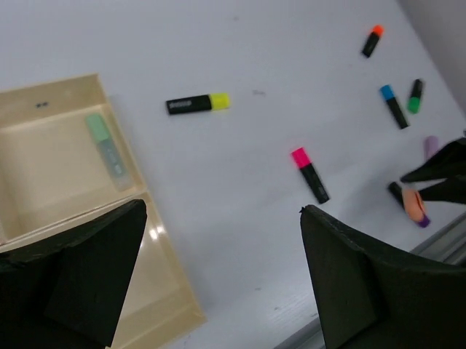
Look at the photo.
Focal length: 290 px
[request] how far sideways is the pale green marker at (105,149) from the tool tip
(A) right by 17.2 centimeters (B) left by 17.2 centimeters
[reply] B
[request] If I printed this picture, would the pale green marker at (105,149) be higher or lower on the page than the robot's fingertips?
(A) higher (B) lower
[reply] A
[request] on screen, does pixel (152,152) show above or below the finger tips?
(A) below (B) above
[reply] B
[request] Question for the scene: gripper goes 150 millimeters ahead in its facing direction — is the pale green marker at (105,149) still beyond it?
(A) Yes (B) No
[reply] A
